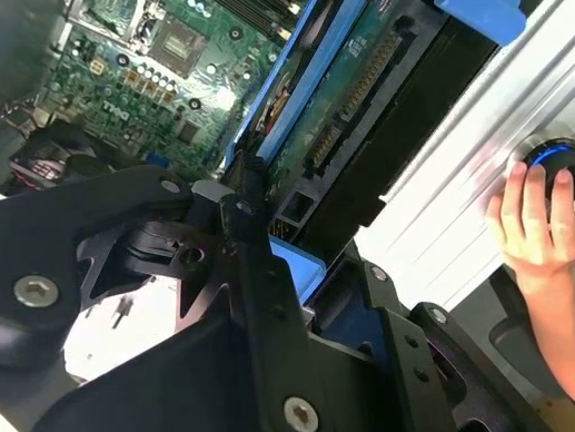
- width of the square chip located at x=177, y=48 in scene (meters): 0.042
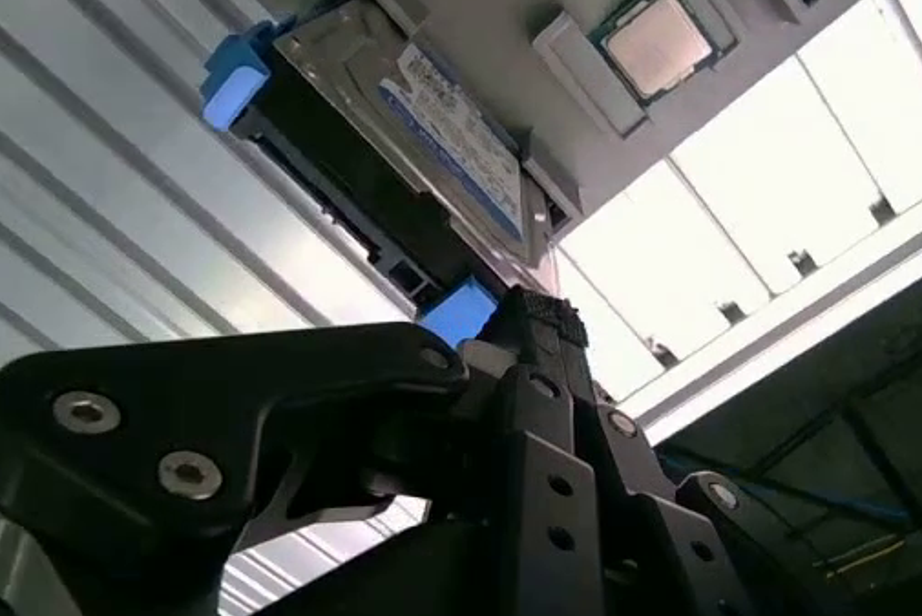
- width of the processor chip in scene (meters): 0.031
